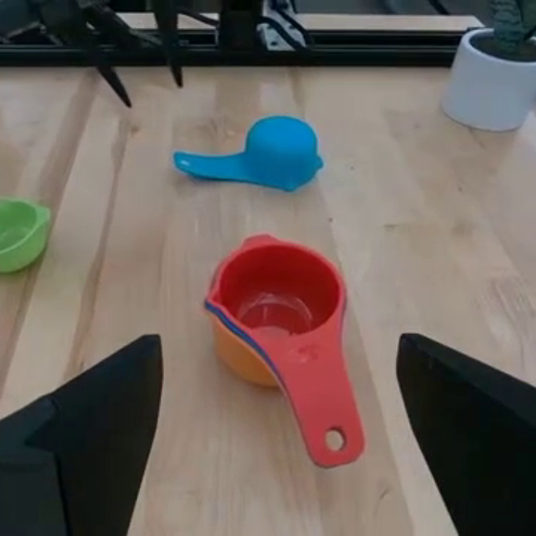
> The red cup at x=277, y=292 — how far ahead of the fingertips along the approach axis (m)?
0.203 metres.
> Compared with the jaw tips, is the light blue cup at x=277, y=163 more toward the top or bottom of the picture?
Top.
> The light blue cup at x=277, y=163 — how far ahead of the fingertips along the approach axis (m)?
0.338 metres.
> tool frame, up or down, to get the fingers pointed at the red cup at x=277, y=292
Down.
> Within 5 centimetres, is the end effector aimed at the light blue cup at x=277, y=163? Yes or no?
Yes.
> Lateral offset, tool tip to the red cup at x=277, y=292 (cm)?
Right: 2.0 centimetres.
